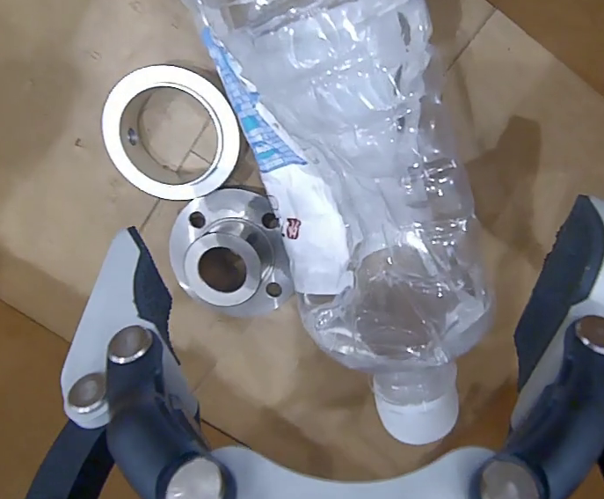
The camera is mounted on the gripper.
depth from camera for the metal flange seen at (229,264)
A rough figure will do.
19 centimetres

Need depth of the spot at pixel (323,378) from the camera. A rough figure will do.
21 centimetres

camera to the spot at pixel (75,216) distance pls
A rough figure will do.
20 centimetres

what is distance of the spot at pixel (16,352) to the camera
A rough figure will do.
20 centimetres

